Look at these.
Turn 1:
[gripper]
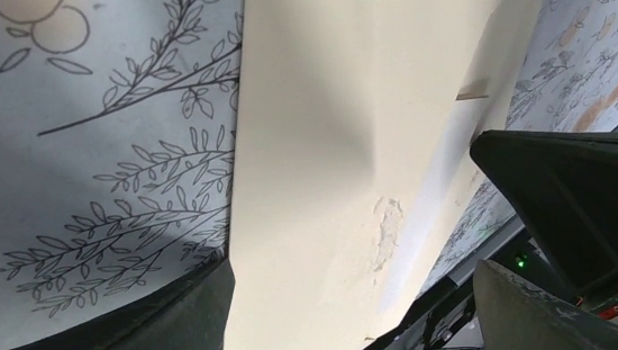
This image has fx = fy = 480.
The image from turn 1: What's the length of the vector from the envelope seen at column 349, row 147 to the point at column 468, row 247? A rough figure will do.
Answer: About 21 cm
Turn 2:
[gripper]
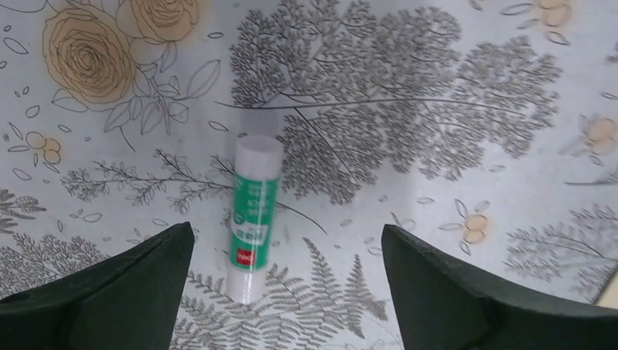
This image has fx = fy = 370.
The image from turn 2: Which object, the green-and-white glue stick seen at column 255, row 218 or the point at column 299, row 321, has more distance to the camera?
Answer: The point at column 299, row 321
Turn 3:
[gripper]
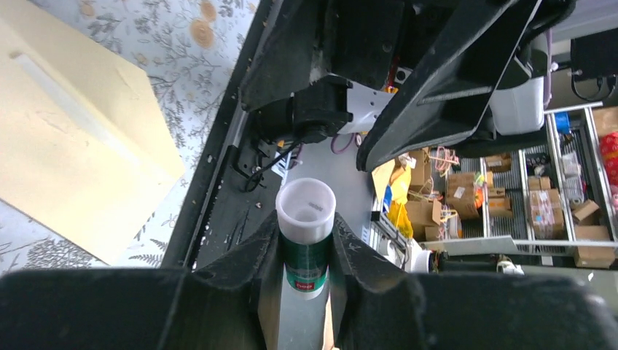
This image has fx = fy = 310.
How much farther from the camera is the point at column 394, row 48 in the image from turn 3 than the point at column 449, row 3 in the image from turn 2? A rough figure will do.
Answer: 4 cm
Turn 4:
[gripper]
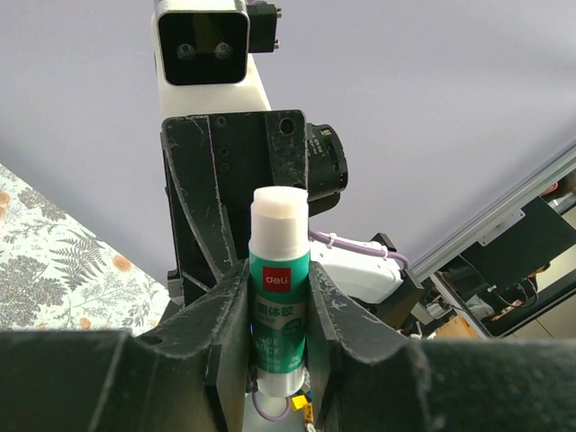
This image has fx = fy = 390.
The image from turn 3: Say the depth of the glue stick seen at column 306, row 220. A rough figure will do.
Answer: About 10 cm
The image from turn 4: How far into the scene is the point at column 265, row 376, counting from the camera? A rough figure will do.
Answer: About 13 cm
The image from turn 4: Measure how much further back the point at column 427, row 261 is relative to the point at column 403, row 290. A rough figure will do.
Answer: About 35 cm
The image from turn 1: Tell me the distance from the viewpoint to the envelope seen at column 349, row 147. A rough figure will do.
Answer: About 16 cm
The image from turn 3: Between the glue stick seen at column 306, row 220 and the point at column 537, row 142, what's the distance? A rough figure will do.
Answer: About 47 cm
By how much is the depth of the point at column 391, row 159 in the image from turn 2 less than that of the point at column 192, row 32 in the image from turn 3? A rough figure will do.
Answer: 25 cm
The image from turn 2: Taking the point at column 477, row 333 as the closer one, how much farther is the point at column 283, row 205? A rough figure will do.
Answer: About 10 cm
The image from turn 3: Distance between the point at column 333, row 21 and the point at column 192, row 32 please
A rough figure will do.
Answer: About 31 cm
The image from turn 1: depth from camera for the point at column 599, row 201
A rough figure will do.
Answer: About 18 cm
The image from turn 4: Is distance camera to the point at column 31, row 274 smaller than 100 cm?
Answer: Yes
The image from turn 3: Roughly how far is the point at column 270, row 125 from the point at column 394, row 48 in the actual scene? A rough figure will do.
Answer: About 32 cm
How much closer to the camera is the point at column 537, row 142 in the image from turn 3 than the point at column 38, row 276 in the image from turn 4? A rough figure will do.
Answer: 18 cm
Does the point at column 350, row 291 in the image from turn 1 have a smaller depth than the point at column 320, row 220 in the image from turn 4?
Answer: Yes
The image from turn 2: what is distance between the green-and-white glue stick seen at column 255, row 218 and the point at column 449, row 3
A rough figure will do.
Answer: About 11 cm
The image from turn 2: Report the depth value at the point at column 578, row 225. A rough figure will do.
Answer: About 17 cm
